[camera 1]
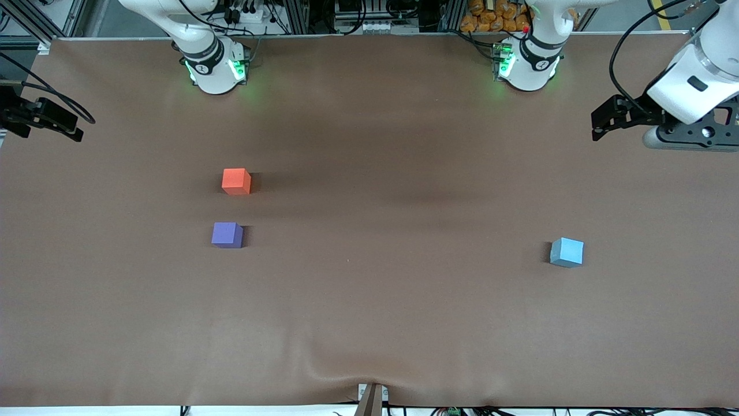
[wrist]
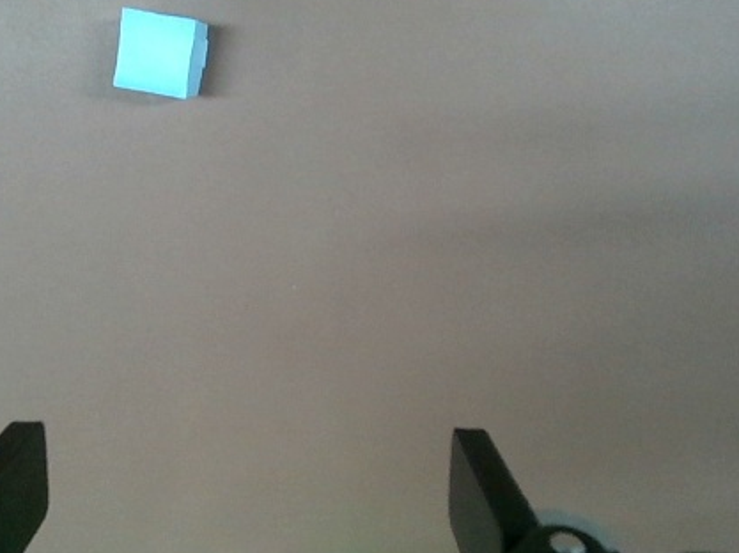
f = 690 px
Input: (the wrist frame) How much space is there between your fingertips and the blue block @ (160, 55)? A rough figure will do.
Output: 418 mm.
